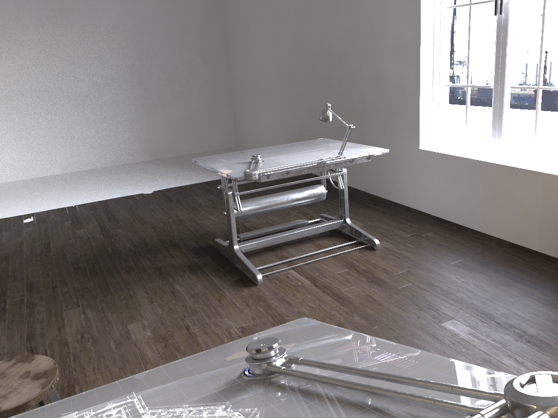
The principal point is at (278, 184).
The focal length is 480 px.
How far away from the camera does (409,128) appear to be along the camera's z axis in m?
4.56

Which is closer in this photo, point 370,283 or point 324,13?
point 370,283

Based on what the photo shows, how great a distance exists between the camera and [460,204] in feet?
13.6

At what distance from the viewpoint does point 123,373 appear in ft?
8.11

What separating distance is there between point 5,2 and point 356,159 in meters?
5.75

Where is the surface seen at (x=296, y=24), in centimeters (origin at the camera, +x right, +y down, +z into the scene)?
(22, -199, 603)

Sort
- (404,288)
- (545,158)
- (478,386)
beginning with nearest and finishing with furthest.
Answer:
(478,386) < (404,288) < (545,158)

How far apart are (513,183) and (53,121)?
625 cm

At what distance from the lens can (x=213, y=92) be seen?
819cm

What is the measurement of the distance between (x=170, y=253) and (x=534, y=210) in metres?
2.83

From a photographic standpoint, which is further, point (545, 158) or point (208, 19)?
point (208, 19)

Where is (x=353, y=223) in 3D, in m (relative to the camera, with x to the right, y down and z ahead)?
(0.68, 0.36, 4.40)

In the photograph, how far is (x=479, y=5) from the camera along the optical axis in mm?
7940

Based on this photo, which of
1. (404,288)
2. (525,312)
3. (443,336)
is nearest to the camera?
(443,336)

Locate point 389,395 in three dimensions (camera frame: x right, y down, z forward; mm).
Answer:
(210, 401, 914)

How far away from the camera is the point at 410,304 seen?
9.69ft

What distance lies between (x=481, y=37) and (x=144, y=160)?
5.93m

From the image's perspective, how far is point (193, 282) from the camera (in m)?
3.45

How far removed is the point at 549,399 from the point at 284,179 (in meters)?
5.47

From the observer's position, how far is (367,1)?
4.78 meters

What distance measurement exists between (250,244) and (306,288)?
0.67 meters

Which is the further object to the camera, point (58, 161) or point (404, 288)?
point (58, 161)

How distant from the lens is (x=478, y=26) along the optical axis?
8.02 meters
